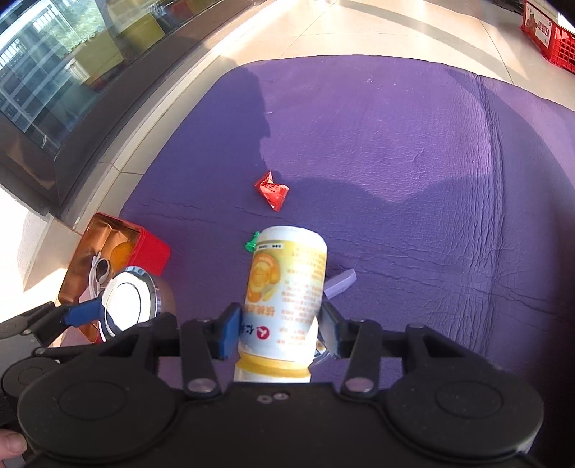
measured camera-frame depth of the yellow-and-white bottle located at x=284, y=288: 130 millimetres.
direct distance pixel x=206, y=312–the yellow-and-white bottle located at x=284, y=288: 219 millimetres.
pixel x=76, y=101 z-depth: 504 millimetres.
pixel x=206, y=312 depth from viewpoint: 318 millimetres.
